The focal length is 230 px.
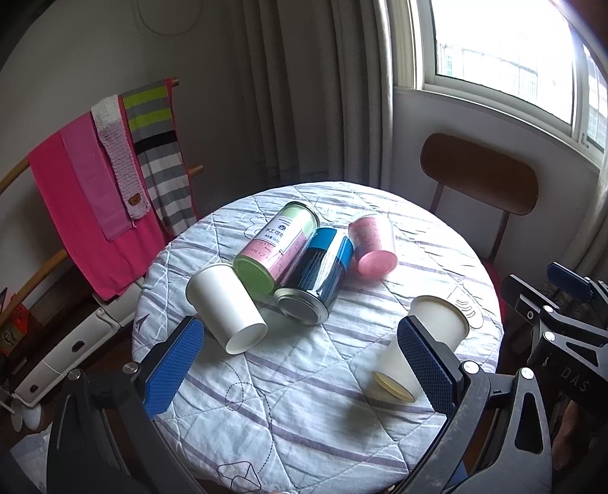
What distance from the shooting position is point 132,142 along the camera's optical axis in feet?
2.367

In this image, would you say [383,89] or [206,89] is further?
[206,89]

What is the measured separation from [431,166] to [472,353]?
691mm

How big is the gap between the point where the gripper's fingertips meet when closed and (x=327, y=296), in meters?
0.115

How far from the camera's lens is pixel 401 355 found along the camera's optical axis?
17.3cm

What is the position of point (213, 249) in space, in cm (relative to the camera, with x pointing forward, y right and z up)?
(39.1, -14.9, 0.2)

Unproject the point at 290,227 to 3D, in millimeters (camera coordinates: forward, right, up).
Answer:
(314, -11, 31)

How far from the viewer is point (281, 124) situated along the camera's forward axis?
107.5 cm

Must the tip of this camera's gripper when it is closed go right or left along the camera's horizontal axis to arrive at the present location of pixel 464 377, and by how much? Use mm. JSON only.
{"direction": "right", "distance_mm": 59}

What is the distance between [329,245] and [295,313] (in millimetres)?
90

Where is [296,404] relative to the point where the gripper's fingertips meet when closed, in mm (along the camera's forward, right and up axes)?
(63, -2, -116)

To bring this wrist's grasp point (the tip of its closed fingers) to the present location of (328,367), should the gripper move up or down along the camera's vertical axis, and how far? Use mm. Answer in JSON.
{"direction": "down", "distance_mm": 88}

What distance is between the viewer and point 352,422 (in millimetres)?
173

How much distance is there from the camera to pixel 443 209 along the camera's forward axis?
31.23 inches

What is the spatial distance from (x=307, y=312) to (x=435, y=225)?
30.1cm

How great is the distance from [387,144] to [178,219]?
975mm

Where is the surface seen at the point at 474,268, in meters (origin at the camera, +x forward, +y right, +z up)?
(0.293, 0.277, -0.029)

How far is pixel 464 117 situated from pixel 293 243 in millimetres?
783

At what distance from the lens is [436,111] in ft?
2.054

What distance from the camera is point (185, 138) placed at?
45.21 inches

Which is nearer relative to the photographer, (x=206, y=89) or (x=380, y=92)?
(x=380, y=92)

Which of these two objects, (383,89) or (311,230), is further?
(383,89)

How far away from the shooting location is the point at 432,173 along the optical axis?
697mm

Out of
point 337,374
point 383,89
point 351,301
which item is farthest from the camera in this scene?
point 383,89

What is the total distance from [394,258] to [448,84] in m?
0.895

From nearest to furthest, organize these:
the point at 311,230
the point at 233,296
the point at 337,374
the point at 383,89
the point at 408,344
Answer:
the point at 408,344, the point at 337,374, the point at 233,296, the point at 311,230, the point at 383,89

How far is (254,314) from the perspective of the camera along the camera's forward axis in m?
0.235
